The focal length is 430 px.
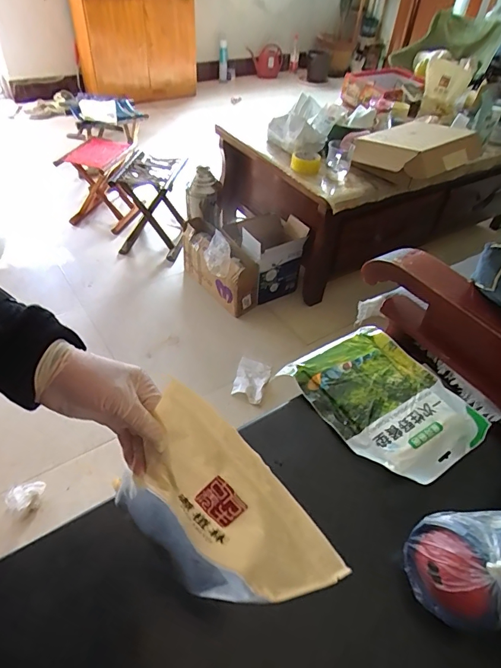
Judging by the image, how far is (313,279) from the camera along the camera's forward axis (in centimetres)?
176.0

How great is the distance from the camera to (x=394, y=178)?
1443 mm

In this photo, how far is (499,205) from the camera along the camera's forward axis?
2.109 meters

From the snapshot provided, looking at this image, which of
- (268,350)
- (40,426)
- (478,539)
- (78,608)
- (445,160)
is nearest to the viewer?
(478,539)

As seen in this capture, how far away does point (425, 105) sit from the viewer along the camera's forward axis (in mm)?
1857

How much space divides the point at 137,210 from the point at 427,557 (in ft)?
6.235

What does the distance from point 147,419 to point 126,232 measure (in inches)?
71.79

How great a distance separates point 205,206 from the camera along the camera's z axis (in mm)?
1760

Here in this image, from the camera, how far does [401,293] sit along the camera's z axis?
1.081 metres

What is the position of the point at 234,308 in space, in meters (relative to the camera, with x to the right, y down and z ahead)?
(-0.064, -0.099, 1.683)

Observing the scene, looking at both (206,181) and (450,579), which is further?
(206,181)

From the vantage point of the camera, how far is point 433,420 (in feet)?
2.361

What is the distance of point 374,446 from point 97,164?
1805mm

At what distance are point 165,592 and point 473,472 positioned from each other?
29.72 inches

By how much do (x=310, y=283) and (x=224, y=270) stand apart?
1.298ft

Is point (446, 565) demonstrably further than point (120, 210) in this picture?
No

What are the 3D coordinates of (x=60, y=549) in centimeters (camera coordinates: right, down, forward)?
(-25.4, 28.8, 57.2)

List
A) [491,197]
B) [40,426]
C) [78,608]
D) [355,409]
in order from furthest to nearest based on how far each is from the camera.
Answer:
[491,197] → [40,426] → [355,409] → [78,608]

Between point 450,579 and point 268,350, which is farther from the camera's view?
point 268,350

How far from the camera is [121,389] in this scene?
1.212 ft

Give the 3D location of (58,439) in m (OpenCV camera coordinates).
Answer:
(-0.530, 0.291, 1.183)

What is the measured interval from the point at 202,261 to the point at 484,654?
4.711 ft

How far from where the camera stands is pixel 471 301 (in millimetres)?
922
